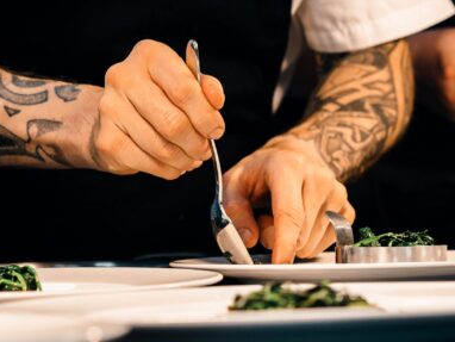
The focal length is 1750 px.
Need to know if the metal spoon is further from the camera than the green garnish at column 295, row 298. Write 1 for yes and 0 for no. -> 1
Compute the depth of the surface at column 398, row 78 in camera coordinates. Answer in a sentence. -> The distance from the camera to the surface at column 398, row 78 is 2.0 meters.
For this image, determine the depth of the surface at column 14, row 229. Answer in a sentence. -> The surface at column 14, row 229 has a depth from the camera of 1.8 meters.
